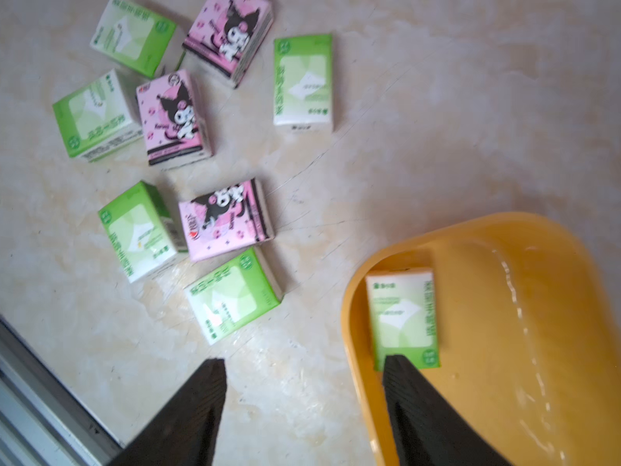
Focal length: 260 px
Input: Along the gripper's forward direction, how far do the fingertips have left to the storage box at column 572, row 342? Round it.
Output: Around 0.07 metres
Input: Say whether the arm needs to shift left or right to align with the storage box at column 572, row 342.
Output: Right
